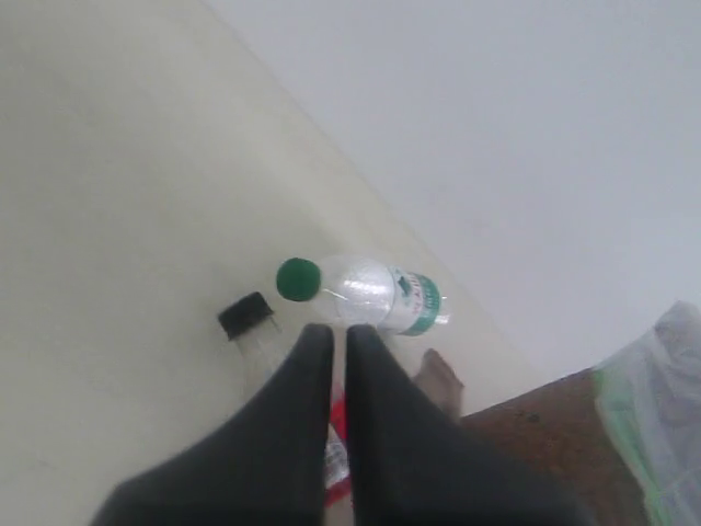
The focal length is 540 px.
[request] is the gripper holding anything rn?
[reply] It doesn't look like it's holding anything; the dark fingers are just in front of some items on the pale surface.
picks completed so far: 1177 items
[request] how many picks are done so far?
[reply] 1177 items
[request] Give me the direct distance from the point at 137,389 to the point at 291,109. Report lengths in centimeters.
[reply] 38.7 centimeters.
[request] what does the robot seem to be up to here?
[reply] It seems to be reaching toward a few small items on a pale surface, maybe to pick one up.
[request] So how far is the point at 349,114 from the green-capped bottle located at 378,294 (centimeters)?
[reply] 25.6 centimeters.
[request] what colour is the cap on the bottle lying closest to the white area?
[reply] green
